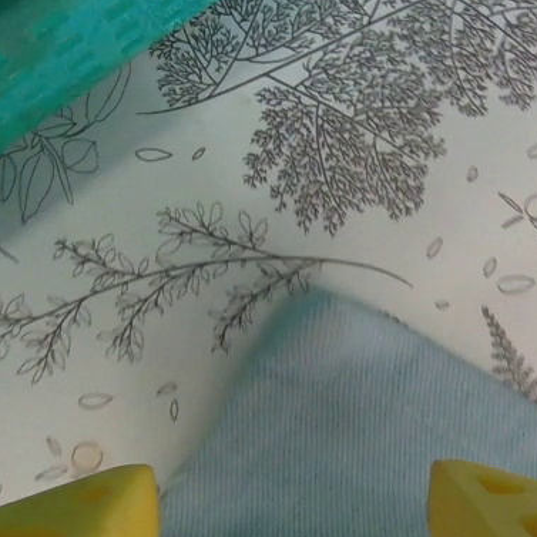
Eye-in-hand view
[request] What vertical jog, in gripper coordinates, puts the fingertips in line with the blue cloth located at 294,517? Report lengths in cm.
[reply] The up/down move of the end effector in its own frame that lines it up with the blue cloth located at 294,517 is 4.4 centimeters down.
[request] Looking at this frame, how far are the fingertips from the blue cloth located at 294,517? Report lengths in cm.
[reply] The distance separating the blue cloth located at 294,517 from the fingertips is 5.5 centimeters.
